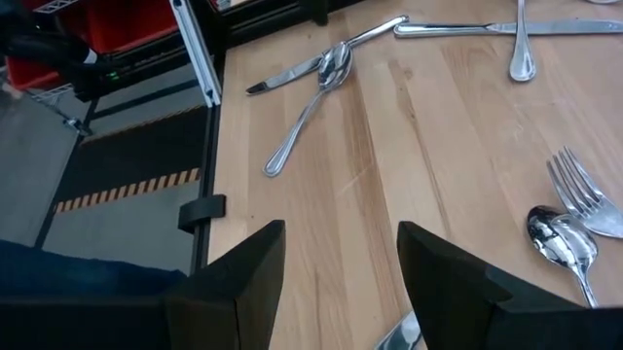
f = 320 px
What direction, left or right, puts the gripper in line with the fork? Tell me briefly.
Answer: Right.
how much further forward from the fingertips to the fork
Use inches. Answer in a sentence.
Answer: I'd say 4.7 in.
